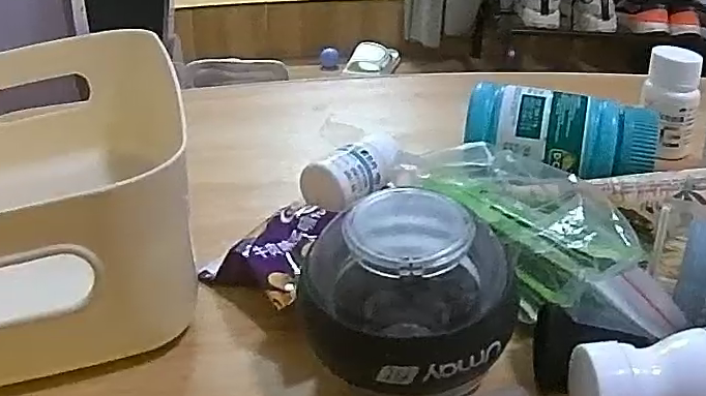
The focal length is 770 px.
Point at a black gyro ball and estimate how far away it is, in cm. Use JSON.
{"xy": [407, 309], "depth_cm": 22.4}
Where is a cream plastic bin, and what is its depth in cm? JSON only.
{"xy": [23, 216], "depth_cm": 21.2}
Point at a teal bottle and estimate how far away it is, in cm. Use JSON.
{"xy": [555, 119], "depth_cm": 35.1}
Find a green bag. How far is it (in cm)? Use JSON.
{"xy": [538, 216], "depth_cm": 28.6}
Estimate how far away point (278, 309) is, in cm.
27.4
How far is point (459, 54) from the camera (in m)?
2.035
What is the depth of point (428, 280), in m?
0.225
